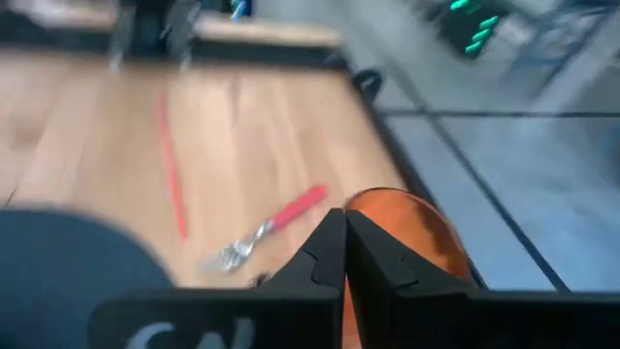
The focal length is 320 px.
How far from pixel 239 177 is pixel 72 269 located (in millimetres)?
210

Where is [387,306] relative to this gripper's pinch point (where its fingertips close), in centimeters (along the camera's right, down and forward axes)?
(0.5, 0.7, -4.9)

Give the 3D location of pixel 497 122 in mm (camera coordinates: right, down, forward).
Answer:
(1560, -416, 2577)

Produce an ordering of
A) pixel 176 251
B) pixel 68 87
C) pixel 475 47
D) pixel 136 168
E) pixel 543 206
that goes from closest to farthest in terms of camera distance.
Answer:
1. pixel 176 251
2. pixel 136 168
3. pixel 68 87
4. pixel 543 206
5. pixel 475 47

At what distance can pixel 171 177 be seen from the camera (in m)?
0.405

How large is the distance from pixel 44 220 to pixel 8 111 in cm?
20.3

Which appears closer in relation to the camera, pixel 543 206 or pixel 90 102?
pixel 90 102

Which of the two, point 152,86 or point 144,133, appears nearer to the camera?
point 144,133

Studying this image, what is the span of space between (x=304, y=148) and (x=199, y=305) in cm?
47.7

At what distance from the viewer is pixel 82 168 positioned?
38.1 centimetres

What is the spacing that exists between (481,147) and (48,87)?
244.2 centimetres

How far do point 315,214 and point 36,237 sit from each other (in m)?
0.301

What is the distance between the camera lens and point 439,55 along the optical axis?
322.2cm

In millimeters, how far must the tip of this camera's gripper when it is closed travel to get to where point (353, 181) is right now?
377

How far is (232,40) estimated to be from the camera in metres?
0.665

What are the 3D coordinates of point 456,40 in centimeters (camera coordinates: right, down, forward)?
(154.7, -139.4, 326.4)

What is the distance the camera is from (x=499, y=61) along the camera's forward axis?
3.407m

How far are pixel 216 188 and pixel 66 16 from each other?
46.4 centimetres

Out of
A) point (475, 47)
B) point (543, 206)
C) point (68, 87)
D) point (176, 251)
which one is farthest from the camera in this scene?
point (475, 47)

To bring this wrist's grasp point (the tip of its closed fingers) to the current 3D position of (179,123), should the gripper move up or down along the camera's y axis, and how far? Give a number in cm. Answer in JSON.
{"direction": "up", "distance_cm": 9.3}

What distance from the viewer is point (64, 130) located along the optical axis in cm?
41.2

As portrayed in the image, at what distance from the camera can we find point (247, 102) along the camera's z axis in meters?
0.551

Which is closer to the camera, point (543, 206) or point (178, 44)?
point (178, 44)

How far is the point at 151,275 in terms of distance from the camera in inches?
11.99

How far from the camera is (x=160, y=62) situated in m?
0.564

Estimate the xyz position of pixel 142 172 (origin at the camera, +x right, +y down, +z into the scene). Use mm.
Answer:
(-215, -1, 399)

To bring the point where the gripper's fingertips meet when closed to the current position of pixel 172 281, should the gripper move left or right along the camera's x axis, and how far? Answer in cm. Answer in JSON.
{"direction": "left", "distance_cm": 14.9}
